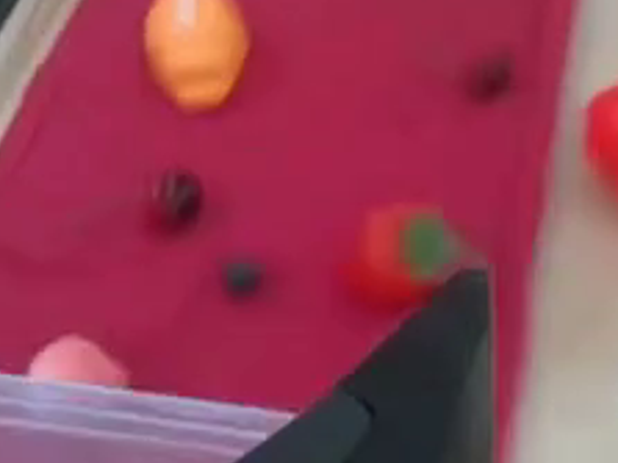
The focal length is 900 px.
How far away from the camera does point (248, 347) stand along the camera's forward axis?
0.355m

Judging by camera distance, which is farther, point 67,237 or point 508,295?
point 67,237

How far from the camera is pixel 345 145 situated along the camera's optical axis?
40.4 cm

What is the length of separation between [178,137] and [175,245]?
0.057 meters

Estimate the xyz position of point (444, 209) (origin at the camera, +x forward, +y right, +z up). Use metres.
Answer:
(0.380, 0.058, 0.009)

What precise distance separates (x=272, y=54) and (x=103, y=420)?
0.696 feet

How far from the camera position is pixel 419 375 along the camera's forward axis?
0.254 ft

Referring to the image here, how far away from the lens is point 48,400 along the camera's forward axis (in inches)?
11.32

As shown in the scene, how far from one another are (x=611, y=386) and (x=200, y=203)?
0.181m

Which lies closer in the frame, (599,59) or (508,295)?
(508,295)

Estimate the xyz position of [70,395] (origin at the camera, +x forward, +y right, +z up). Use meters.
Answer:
(0.288, -0.067, -0.047)

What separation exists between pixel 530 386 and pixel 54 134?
0.236 meters

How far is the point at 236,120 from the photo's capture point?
41.7 centimetres

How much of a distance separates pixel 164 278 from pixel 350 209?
7.9 cm

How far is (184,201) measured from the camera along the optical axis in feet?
1.251

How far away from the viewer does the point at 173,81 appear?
41.5 centimetres

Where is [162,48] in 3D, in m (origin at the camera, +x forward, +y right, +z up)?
(0.416, -0.064, 0.082)

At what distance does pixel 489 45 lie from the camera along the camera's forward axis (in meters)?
0.429

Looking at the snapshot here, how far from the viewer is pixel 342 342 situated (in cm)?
35.2

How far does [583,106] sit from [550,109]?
0.055ft
